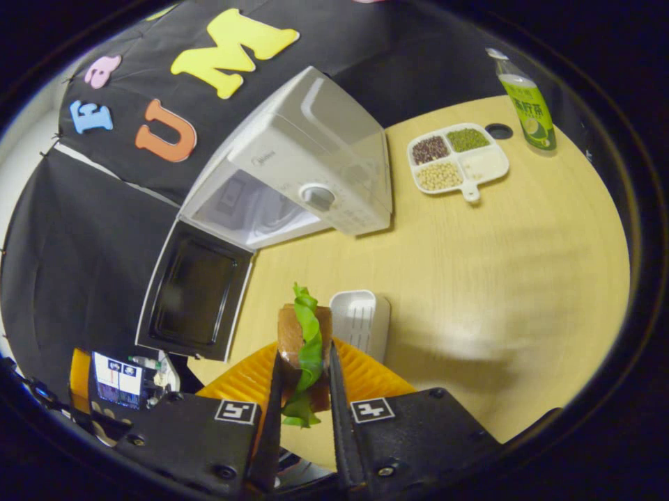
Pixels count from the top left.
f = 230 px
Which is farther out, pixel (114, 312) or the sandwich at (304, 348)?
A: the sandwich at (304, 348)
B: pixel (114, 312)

B

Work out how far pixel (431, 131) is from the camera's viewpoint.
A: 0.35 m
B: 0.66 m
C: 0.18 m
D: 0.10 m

A

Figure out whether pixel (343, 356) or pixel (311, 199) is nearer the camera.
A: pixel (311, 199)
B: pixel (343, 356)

B

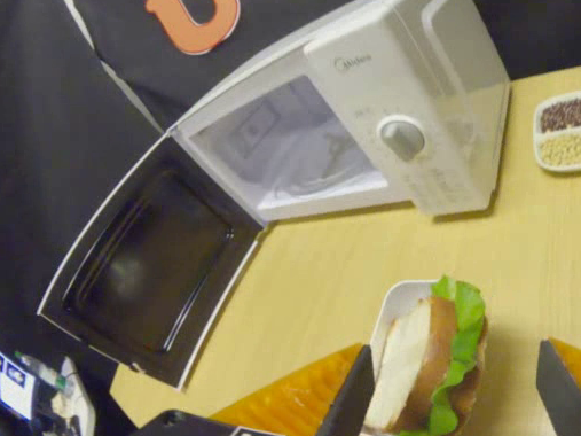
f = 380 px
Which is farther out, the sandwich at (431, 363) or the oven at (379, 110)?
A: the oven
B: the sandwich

A

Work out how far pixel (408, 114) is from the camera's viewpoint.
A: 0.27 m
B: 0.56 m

A

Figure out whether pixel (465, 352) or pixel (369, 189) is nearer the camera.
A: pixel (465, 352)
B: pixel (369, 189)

A

